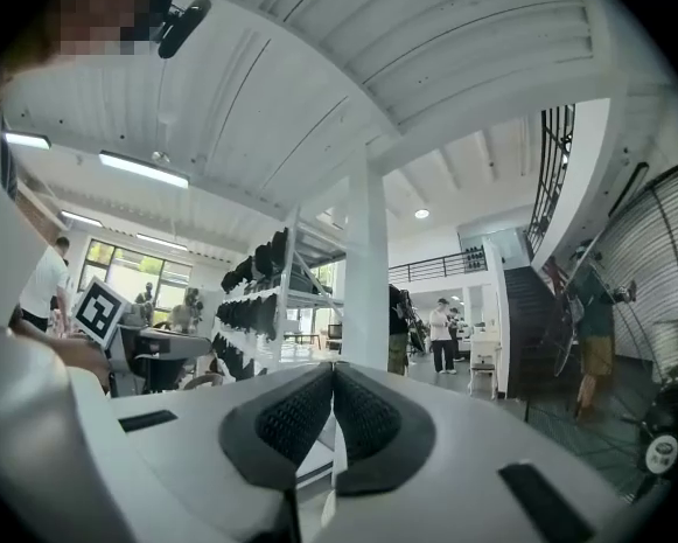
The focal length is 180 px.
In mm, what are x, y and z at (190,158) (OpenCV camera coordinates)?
(-1663, -1278, 1412)

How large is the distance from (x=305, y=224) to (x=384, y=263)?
0.614 meters

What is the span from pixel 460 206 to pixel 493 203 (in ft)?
3.812

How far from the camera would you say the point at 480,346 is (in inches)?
83.19

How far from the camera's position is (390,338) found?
2097mm

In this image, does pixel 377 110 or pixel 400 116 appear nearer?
pixel 377 110

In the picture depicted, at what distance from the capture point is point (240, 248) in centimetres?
367.5

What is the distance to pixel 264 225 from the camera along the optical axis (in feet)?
9.862

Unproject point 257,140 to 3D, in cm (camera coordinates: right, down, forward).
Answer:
(-78.4, -126.3, 137.2)

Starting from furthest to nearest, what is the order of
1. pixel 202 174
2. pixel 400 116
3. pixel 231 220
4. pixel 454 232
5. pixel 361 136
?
pixel 454 232 → pixel 231 220 → pixel 202 174 → pixel 361 136 → pixel 400 116

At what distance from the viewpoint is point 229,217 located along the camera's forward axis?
2735 mm

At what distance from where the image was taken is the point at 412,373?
319.2cm

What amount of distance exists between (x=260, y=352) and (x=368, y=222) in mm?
1099

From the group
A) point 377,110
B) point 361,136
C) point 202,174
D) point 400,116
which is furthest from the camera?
point 202,174

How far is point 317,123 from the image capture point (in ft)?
4.076

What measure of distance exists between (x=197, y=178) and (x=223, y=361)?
6.837 ft

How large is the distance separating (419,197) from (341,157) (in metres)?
5.329

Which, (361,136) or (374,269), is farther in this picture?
(361,136)

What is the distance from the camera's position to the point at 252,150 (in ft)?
4.813

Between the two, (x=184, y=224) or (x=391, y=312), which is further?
(x=184, y=224)

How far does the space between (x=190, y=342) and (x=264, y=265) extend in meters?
0.985

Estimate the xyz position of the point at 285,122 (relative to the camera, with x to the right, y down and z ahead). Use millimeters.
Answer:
(-461, -1296, 1215)

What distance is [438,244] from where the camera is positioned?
6049 mm
